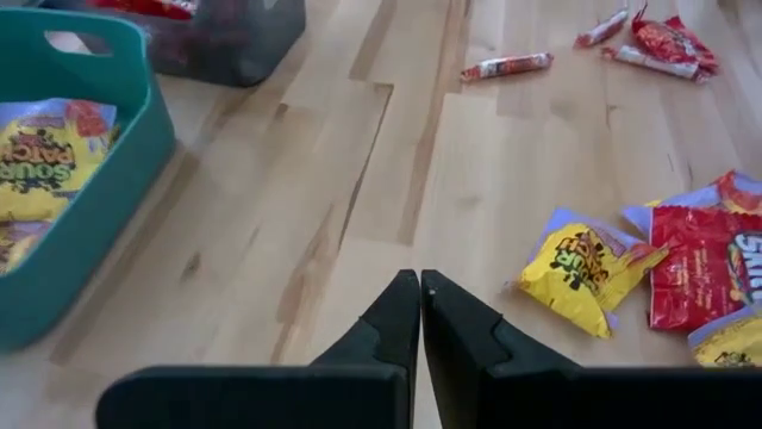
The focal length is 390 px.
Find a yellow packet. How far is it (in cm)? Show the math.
Location: (591, 262)
Endpoints: (542, 244), (629, 291)
Apparent size = √((629 − 542)² + (291 − 244)²) = 99 px
Physical size ≈ 5.4 cm
Distance = focal length × physical size ÷ apparent size = 390 × 5.4 ÷ 99 = 21.3 cm
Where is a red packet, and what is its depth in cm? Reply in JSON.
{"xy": [707, 274], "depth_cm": 20.3}
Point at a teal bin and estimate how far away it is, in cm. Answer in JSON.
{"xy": [43, 73], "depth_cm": 27.6}
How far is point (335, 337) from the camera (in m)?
0.21
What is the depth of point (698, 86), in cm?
33.0
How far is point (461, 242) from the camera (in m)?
0.24
